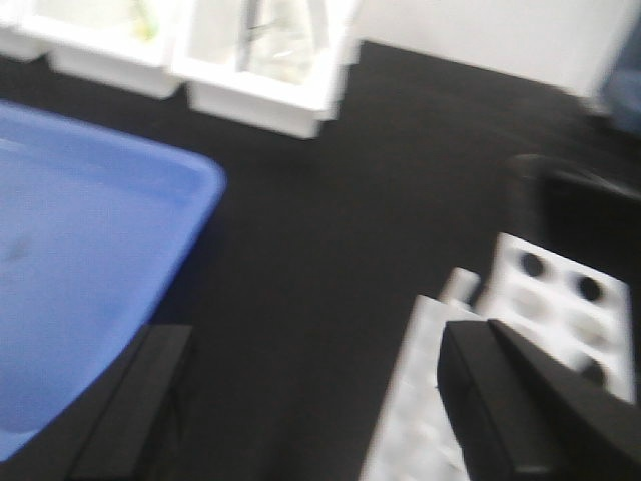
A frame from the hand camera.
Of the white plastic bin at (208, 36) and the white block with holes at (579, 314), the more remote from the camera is the white plastic bin.
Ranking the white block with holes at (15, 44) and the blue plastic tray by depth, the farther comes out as the white block with holes.
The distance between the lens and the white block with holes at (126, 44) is 0.48 metres.
